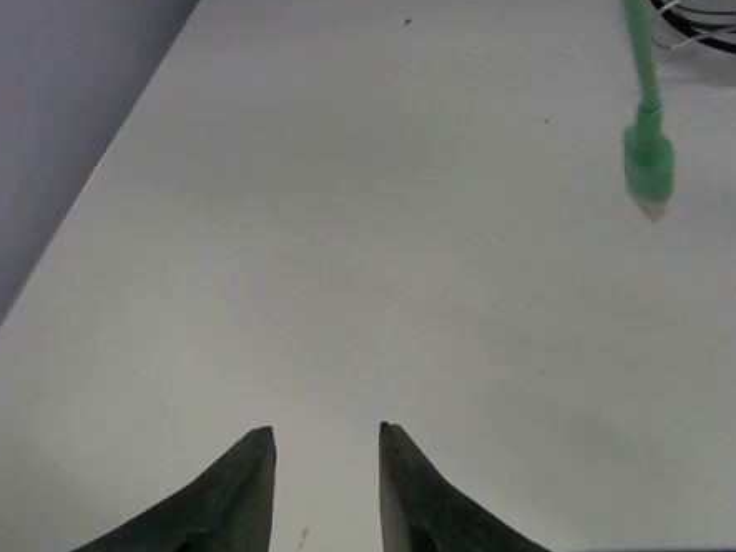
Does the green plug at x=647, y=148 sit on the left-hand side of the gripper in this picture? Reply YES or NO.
NO
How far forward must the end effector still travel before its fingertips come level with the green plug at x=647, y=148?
I'd say 20.3 cm.
